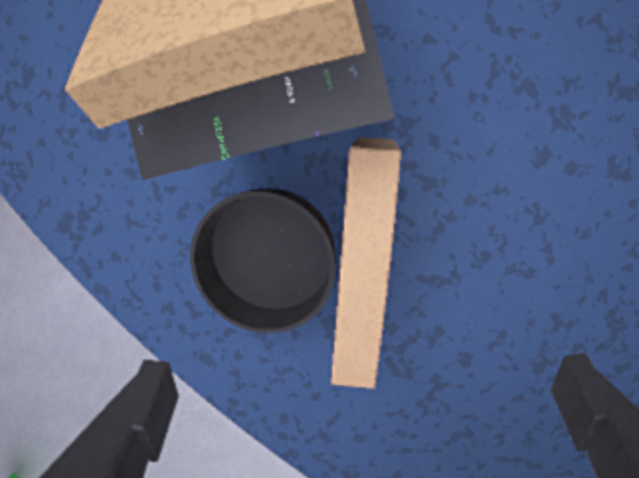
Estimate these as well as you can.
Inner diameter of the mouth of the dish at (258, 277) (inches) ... 3
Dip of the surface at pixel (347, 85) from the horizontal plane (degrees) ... 0
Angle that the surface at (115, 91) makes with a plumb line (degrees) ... 43
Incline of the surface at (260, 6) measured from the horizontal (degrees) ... 42
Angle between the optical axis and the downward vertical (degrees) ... 17
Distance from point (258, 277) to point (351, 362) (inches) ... 3
